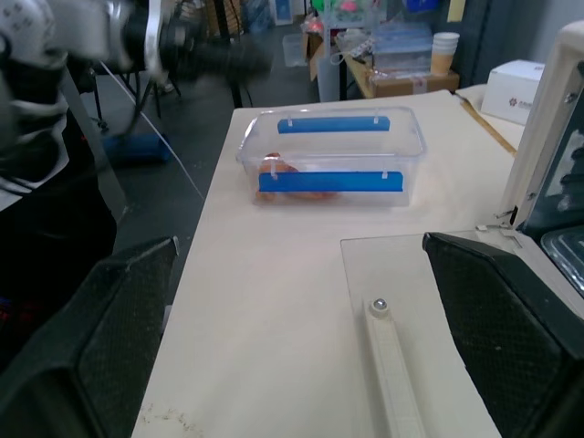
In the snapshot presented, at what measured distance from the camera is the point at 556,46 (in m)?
0.232

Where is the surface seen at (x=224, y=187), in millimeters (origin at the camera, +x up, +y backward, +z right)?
(37, -453, -76)

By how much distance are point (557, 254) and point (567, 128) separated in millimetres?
96

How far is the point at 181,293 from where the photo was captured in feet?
1.065

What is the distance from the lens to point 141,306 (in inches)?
2.96

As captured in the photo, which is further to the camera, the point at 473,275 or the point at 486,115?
the point at 486,115

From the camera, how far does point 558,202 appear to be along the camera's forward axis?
0.282 metres

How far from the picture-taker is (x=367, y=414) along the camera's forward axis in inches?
8.94

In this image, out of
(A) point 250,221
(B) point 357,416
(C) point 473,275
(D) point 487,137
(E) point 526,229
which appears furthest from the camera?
(D) point 487,137

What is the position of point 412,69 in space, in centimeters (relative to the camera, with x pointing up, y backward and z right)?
(41.9, -101.8, 36.4)

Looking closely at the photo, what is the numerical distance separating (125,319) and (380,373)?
21.2 centimetres

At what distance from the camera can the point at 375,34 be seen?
1.089 m

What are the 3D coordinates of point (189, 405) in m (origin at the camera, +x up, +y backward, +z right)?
(-0.129, -0.245, -0.065)

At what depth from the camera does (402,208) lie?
0.392 metres

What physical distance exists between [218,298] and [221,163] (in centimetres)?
23.4

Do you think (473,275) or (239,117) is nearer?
(473,275)

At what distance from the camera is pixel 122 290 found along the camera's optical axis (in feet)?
0.221

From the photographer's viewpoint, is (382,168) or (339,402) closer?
(339,402)

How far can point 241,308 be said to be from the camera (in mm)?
306

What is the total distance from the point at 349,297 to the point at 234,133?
354 mm

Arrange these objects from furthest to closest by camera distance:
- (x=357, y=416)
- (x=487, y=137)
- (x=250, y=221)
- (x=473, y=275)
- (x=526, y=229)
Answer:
1. (x=487, y=137)
2. (x=250, y=221)
3. (x=526, y=229)
4. (x=357, y=416)
5. (x=473, y=275)

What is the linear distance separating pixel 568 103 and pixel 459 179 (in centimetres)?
18.6

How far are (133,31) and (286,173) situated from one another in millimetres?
192
